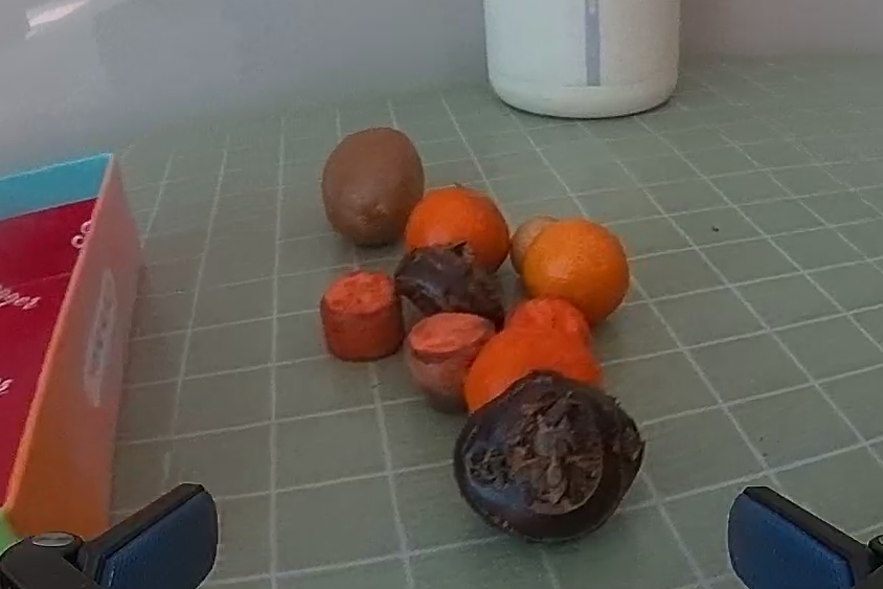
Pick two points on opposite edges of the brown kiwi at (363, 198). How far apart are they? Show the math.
Actual size ≈ 5.6 cm
Opposite edges: (342, 239), (399, 130)
Apparent size = sqrt((399 - 342)^2 + (239 - 130)^2) = 123 px
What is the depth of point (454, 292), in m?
0.259
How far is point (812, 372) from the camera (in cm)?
25.1
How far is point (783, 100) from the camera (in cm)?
48.1
